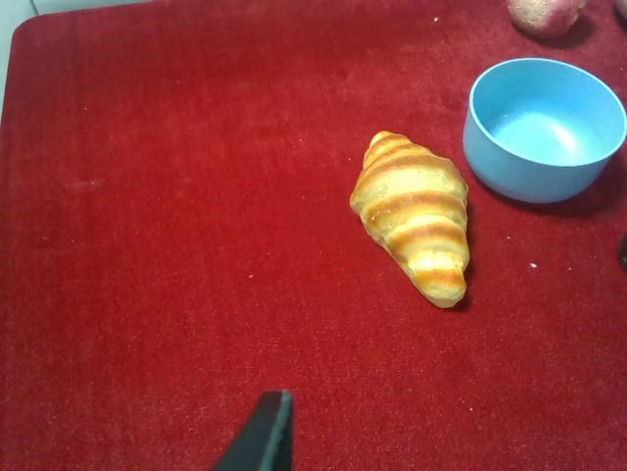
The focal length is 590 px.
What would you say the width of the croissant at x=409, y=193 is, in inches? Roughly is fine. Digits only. 3
